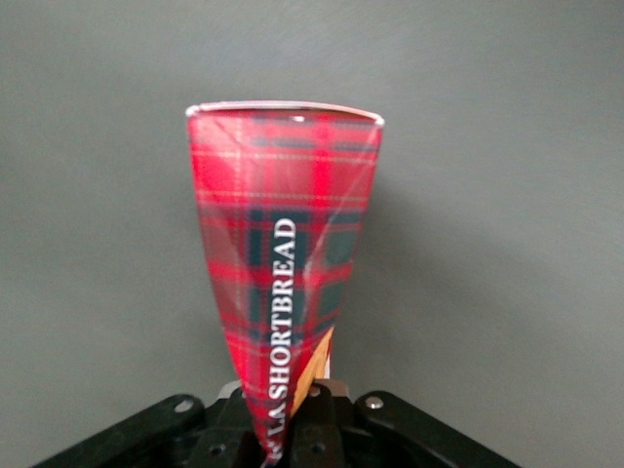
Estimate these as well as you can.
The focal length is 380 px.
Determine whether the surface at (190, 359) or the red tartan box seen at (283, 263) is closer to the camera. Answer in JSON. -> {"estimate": "red tartan box seen at (283, 263)"}
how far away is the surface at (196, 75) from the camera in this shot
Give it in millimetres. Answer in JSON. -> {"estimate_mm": 196}
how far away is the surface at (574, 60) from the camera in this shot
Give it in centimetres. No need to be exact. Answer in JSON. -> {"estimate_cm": 19}
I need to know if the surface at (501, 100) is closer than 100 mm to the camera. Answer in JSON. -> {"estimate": false}
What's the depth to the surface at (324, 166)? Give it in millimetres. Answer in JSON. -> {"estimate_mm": 86}
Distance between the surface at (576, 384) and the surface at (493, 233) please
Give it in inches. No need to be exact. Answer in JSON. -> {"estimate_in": 4}
